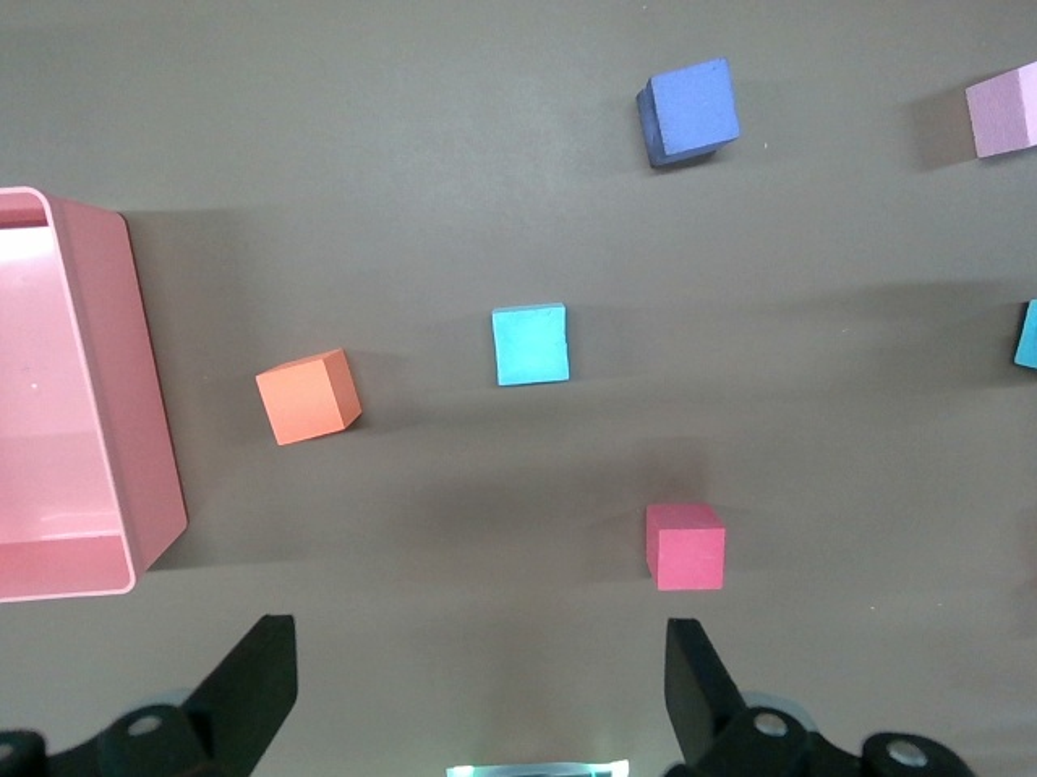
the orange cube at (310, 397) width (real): 0.079 m
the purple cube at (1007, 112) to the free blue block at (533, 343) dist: 0.421 m
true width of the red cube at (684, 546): 0.070 m
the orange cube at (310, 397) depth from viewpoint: 0.519 m
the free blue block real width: 0.059 m
